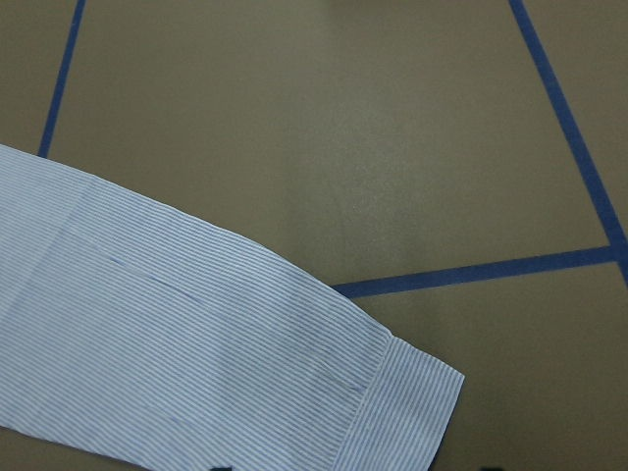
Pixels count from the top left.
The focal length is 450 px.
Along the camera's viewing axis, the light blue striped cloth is 11.4 in out.
